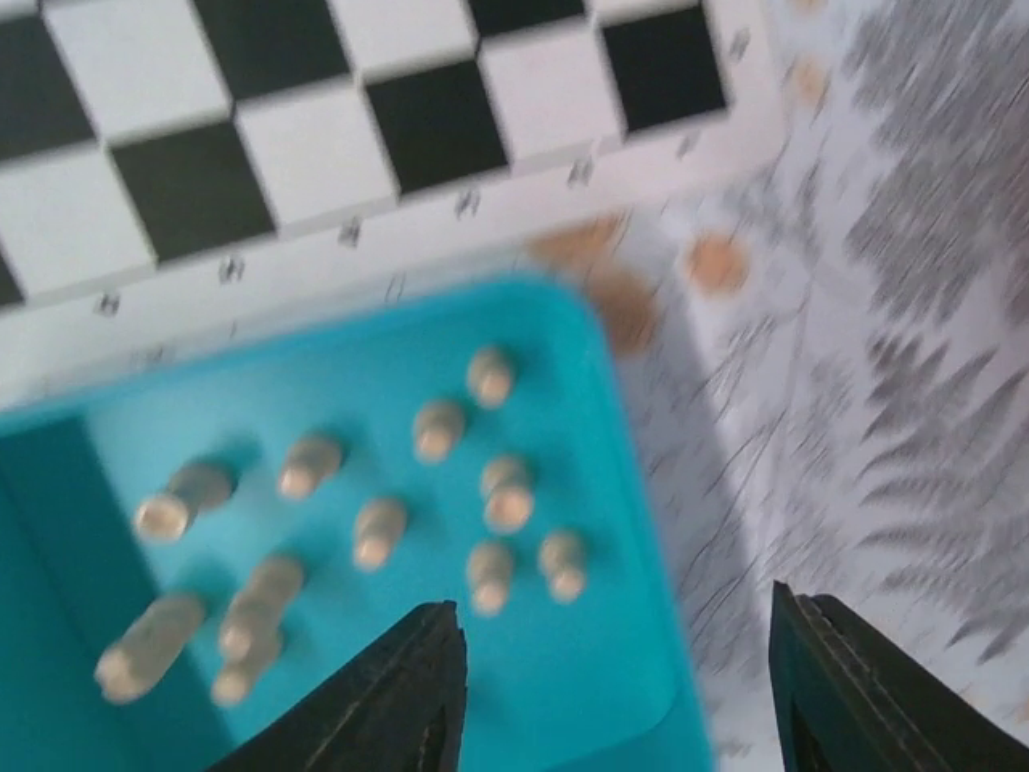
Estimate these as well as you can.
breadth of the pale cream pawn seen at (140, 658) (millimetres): 16
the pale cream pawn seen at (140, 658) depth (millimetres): 194
